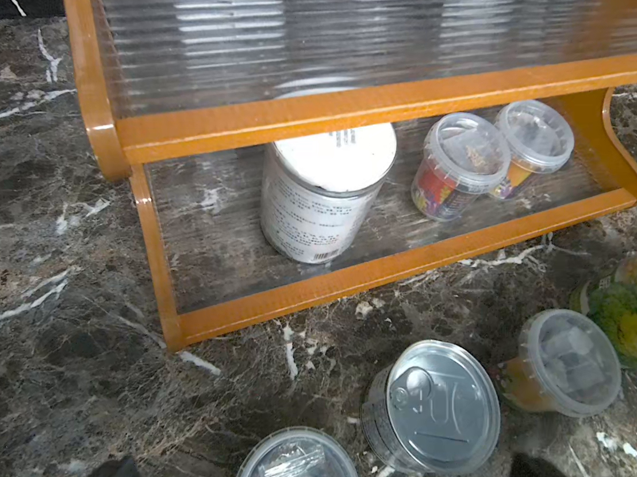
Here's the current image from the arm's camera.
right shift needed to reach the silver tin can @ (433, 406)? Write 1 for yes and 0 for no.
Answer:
1
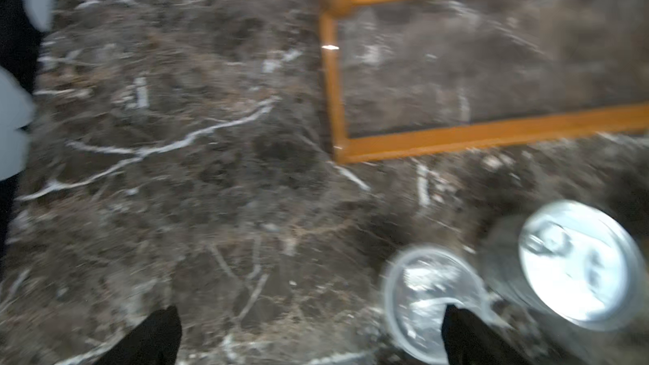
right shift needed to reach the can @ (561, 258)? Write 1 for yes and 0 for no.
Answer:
1
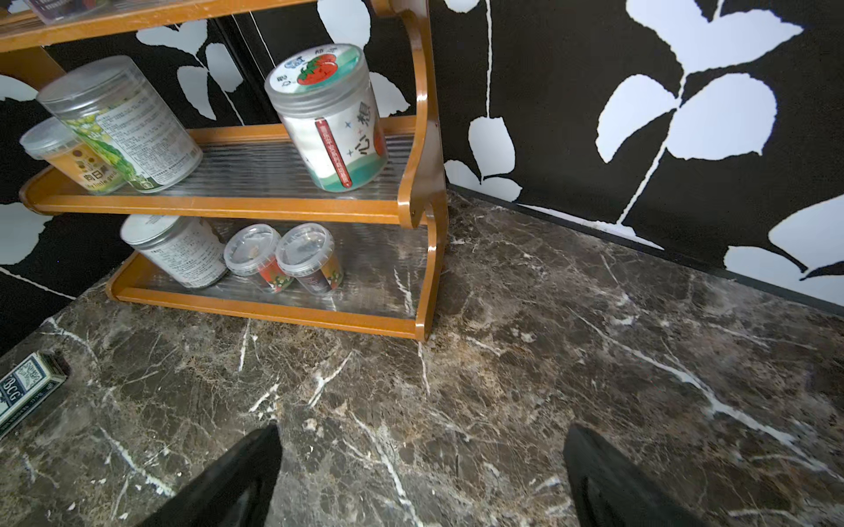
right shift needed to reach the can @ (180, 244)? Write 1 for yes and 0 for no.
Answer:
0
